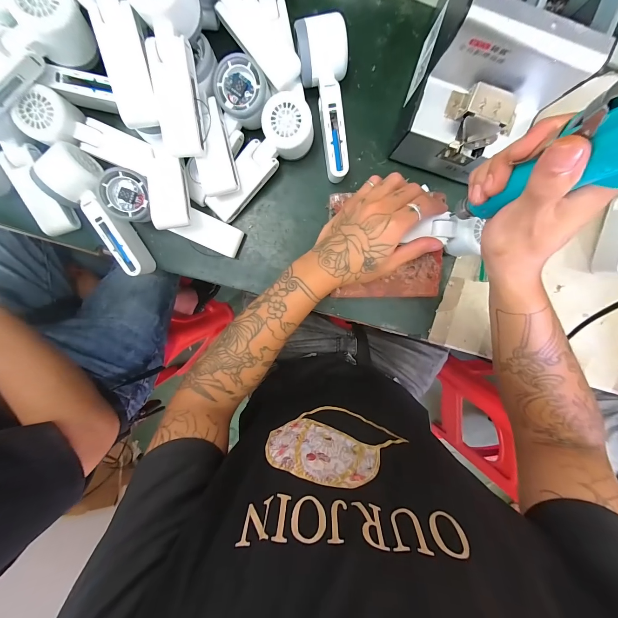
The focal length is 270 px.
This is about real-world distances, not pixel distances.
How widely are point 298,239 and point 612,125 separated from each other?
298 millimetres

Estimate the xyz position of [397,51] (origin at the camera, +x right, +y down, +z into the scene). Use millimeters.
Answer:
(112, -327, 344)

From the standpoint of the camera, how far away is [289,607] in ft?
0.535

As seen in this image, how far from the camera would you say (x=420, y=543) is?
20.0cm

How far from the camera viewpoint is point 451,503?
0.237m

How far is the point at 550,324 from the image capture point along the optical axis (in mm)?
269

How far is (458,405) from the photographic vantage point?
102.2cm

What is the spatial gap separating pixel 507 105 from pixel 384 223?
6.30 inches

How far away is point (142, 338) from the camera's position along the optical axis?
0.571 metres

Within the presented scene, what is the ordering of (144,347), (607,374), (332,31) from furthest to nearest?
(144,347) > (607,374) > (332,31)

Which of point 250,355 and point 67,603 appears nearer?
point 67,603

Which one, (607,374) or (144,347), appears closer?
(607,374)

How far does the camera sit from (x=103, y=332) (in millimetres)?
533

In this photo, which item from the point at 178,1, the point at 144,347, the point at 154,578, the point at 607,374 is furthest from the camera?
the point at 144,347

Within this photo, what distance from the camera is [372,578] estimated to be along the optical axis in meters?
0.177

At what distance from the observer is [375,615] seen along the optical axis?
161mm

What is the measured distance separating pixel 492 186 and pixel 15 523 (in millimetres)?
613

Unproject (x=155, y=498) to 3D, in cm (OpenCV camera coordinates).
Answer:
(-13.0, 16.1, 23.0)

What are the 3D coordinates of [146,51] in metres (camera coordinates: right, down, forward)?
(-0.160, -0.254, 0.267)

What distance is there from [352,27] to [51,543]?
84.3 centimetres

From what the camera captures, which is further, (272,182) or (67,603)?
(272,182)

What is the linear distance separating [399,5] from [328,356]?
527 mm

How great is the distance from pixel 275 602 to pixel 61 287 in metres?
0.735
